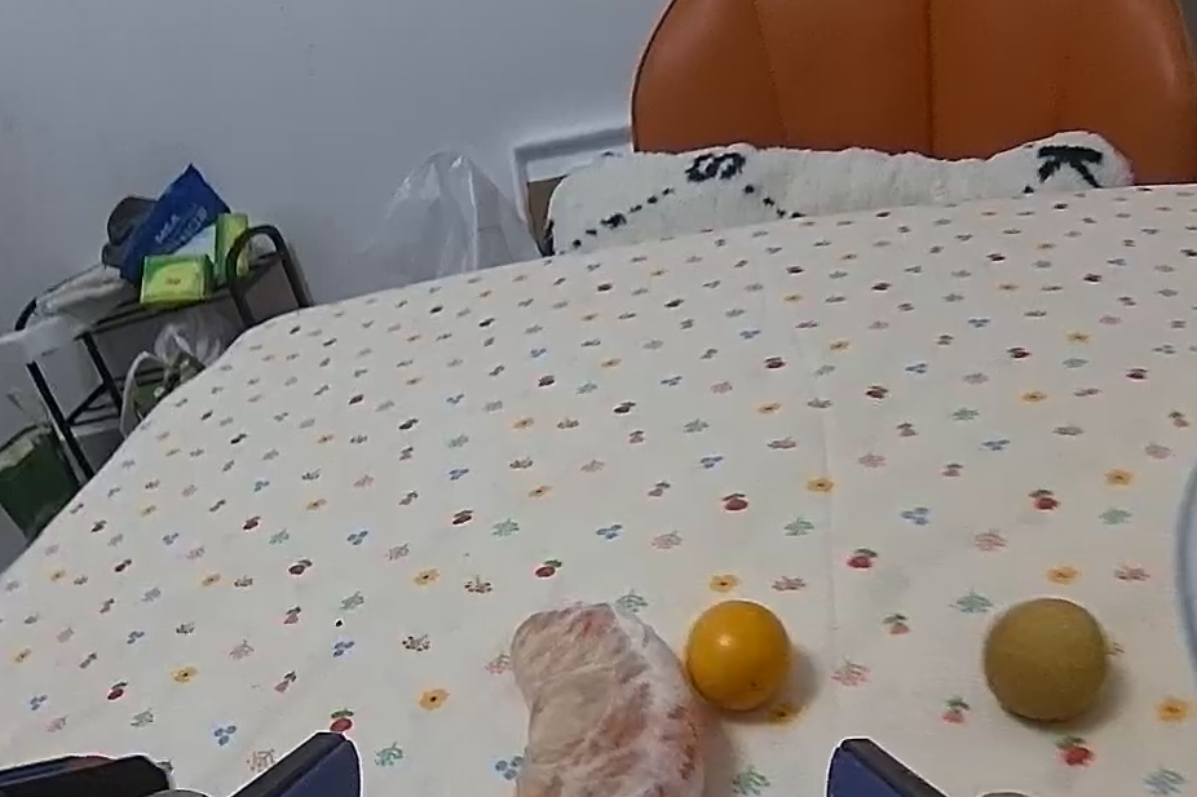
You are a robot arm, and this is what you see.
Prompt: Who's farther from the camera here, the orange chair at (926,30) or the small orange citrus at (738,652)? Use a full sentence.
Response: Looking at the orange chair at (926,30) and the small orange citrus at (738,652), the one further back is the orange chair.

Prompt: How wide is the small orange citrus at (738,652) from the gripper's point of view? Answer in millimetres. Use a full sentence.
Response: The breadth of the small orange citrus at (738,652) is about 25 millimetres.

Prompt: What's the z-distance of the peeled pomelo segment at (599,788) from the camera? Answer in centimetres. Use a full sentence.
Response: The camera is separated from the peeled pomelo segment at (599,788) by 18.3 centimetres.

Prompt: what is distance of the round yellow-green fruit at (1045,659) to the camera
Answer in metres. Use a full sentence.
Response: The estimated depth of the round yellow-green fruit at (1045,659) from the camera is 0.180 metres.

